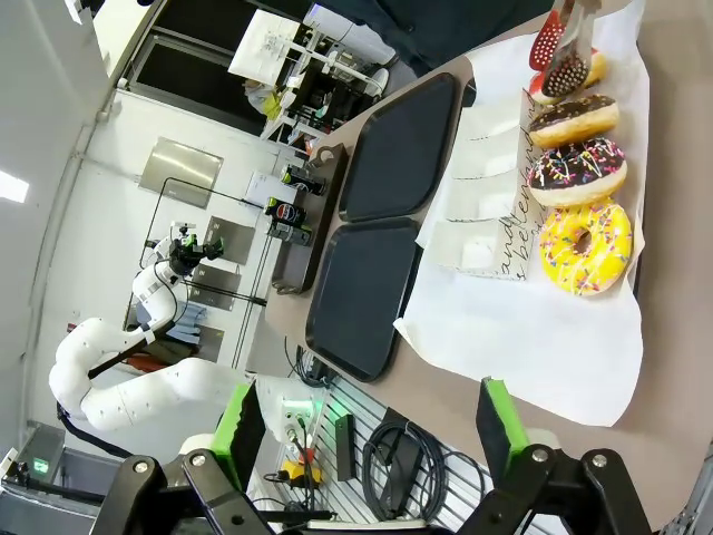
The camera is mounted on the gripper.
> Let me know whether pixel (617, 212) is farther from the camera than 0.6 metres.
No
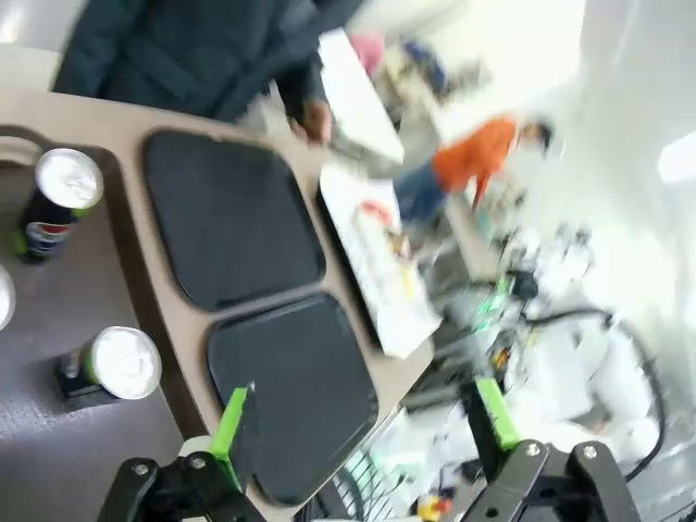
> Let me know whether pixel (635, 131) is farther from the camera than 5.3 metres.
No
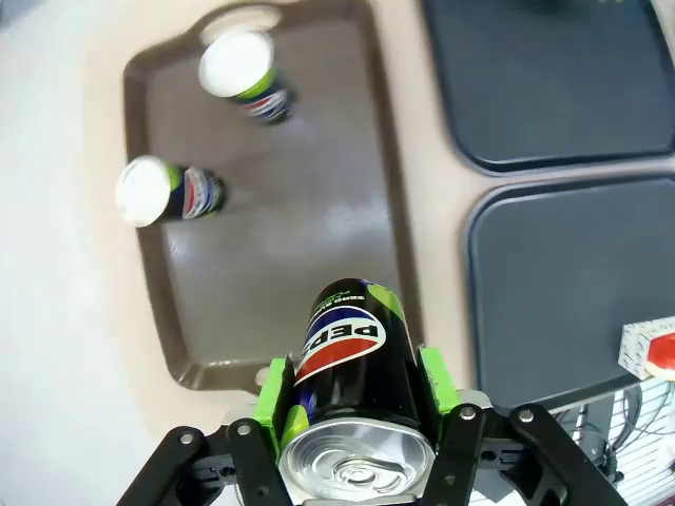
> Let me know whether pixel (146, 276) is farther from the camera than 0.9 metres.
No
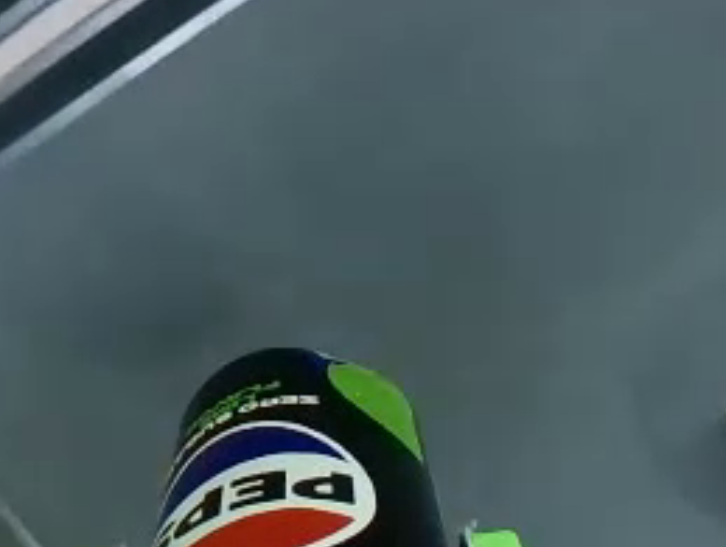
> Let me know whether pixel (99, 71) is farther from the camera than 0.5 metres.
No
